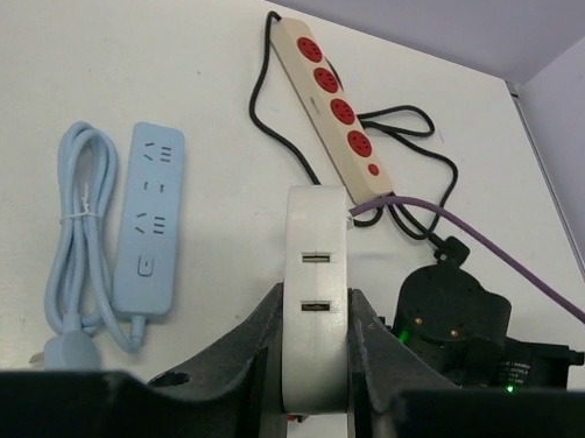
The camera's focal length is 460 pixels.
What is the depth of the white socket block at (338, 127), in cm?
56.4
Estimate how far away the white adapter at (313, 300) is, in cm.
11.5
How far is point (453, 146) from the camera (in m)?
0.692
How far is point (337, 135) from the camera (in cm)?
52.5
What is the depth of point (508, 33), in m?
0.753
